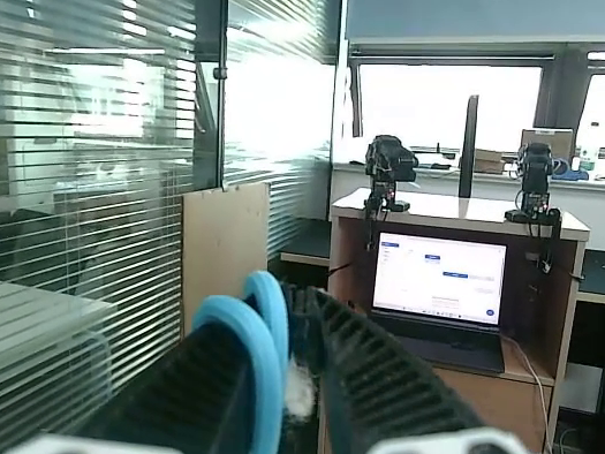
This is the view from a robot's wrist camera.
The distance from the camera to the spot at pixel (265, 5) is 146cm.
The depth of the spot at pixel (304, 20) is 172cm.
Looking at the spot at pixel (439, 118) and the spot at pixel (438, 225), what sits nearer the lens is the spot at pixel (438, 225).
Along the camera's viewing axis, the spot at pixel (226, 16) is 128cm out.
Between the spot at pixel (439, 118) and the spot at pixel (417, 323), the distance is 112cm.
The spot at pixel (417, 323) appears at a camera distance of 134cm.
